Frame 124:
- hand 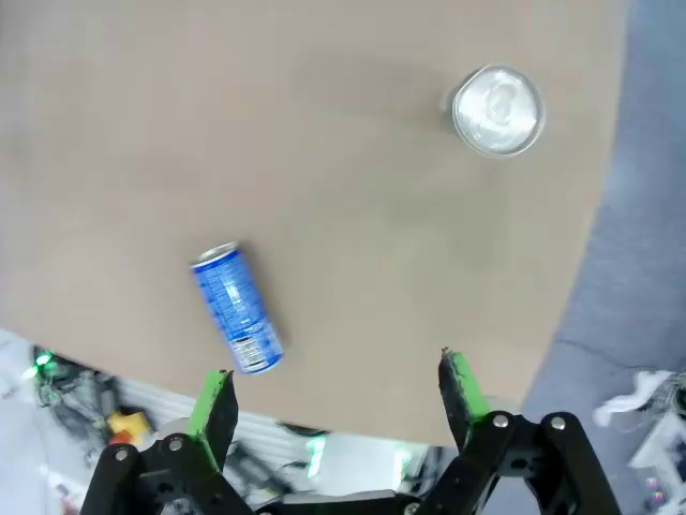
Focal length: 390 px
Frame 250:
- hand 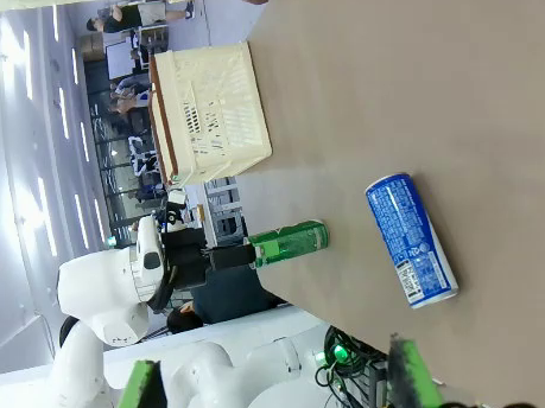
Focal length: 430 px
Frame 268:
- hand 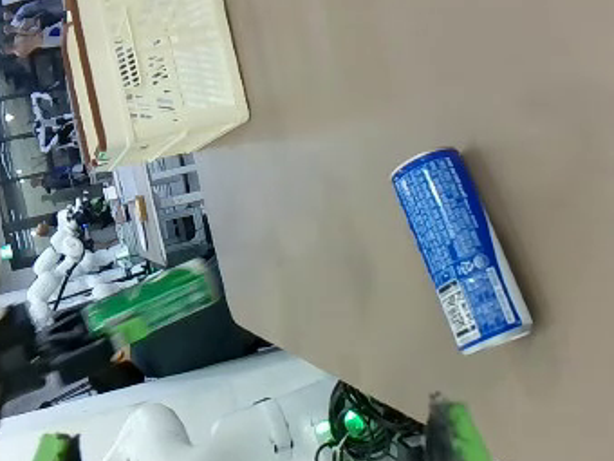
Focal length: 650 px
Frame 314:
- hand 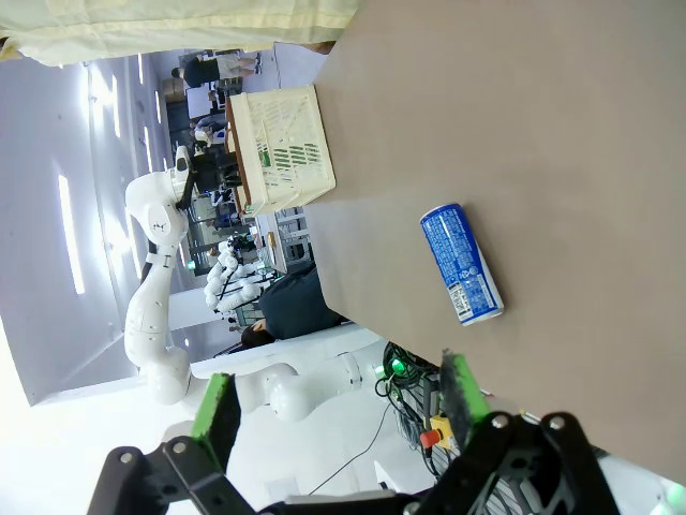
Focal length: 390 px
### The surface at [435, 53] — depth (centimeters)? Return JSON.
{"answer_cm": 40.9}

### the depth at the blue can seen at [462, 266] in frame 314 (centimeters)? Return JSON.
{"answer_cm": 40.2}

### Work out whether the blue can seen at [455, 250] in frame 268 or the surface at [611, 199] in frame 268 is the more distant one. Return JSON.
{"answer": "blue can seen at [455, 250] in frame 268"}

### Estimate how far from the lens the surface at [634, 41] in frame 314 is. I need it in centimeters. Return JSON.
{"answer_cm": 18.1}

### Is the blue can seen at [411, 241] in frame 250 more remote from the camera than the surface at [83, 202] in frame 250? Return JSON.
{"answer": false}

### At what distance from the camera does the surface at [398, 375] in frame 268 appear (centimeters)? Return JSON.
{"answer_cm": 63.1}

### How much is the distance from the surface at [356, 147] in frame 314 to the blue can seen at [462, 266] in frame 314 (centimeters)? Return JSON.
{"answer_cm": 39.2}

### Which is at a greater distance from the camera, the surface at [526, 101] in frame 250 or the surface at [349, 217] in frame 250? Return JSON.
{"answer": "surface at [349, 217] in frame 250"}

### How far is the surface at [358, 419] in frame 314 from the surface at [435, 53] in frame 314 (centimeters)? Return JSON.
{"answer_cm": 193.8}

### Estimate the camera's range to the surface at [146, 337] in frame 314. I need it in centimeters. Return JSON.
{"answer_cm": 87.3}

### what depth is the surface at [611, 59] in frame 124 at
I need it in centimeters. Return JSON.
{"answer_cm": 26.8}

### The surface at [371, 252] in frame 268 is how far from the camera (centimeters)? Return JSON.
{"answer_cm": 62.6}

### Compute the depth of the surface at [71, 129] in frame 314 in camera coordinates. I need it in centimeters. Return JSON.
{"answer_cm": 293.2}

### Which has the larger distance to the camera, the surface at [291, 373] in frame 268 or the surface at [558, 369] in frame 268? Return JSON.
{"answer": "surface at [291, 373] in frame 268"}

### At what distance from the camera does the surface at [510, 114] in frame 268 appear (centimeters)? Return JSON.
{"answer_cm": 40.0}

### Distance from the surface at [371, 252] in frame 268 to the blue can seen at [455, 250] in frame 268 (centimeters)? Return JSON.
{"answer_cm": 21.6}

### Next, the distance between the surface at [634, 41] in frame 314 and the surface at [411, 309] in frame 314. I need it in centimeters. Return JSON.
{"answer_cm": 53.0}

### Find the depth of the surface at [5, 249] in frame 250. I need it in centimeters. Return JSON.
{"answer_cm": 309.7}

